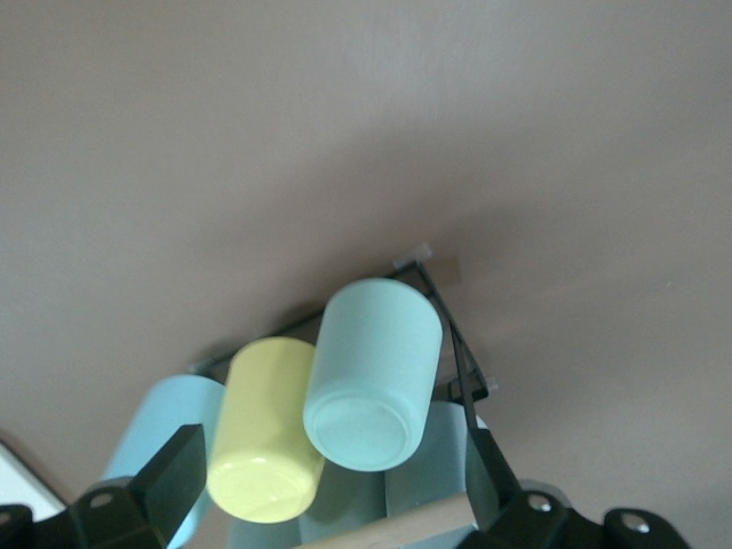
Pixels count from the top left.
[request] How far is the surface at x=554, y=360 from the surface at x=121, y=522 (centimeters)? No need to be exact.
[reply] 34 cm
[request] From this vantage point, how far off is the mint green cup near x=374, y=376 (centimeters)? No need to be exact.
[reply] 20 cm
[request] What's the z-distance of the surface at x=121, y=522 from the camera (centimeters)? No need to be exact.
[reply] 10 cm
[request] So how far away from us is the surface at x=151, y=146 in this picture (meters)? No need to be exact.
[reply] 0.33 m
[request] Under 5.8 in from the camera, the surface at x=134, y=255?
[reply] no
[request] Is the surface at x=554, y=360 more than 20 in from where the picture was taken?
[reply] no
